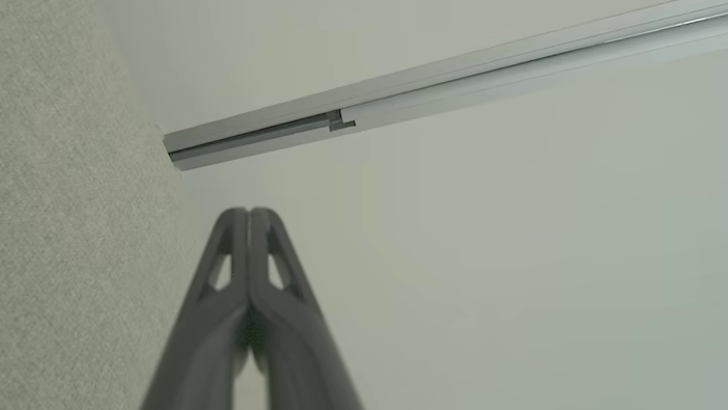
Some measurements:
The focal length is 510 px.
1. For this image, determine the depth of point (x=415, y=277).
About 83.5 centimeters from the camera.
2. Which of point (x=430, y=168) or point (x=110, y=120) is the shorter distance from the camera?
Point (x=110, y=120), by the look of it.
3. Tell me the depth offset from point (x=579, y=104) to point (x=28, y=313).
Depth difference is -51.4 centimeters.
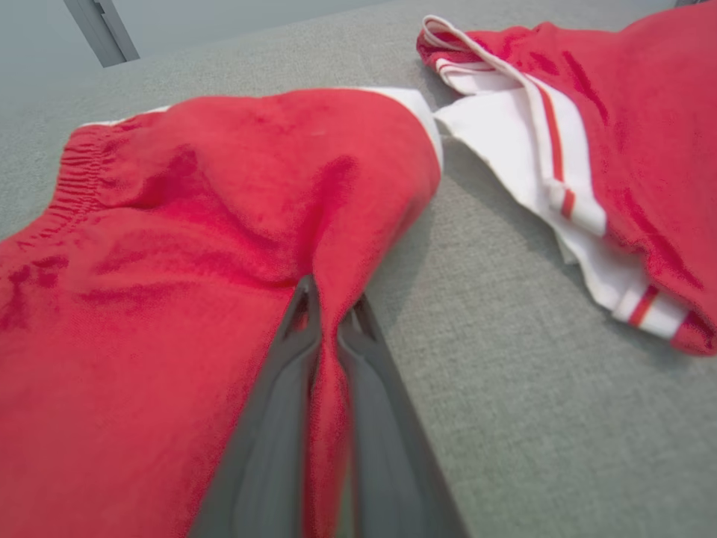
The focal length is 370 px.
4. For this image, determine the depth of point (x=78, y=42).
About 52.2 centimeters from the camera.
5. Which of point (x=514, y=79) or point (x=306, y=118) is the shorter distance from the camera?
Point (x=306, y=118), by the look of it.
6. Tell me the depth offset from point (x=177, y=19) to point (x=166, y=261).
Depth difference is -40.3 centimeters.
